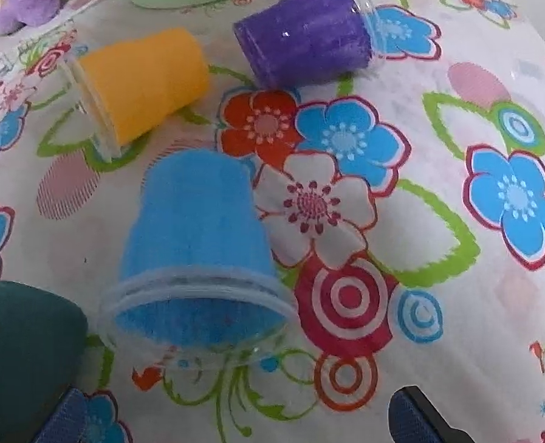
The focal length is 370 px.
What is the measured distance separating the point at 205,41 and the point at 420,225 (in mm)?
224

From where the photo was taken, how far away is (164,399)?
0.519 ft

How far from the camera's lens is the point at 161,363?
0.547 ft

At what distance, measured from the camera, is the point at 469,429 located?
13.9cm

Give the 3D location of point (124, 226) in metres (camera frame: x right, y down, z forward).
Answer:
(-0.085, 0.001, 0.206)

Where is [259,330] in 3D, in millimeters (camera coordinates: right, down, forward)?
(-6, 49, 165)

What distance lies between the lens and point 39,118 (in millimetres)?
270

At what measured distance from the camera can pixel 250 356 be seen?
0.544ft

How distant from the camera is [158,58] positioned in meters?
0.20

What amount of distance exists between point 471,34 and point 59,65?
387 millimetres

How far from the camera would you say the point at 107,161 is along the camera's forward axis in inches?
9.13

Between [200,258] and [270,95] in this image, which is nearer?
[200,258]

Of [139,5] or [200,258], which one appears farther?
[139,5]

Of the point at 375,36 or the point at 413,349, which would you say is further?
the point at 375,36

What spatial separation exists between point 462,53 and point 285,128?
0.582 feet

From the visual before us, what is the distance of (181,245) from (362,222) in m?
0.11

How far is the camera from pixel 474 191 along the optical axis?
0.20 m

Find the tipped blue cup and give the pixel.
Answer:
(197, 257)
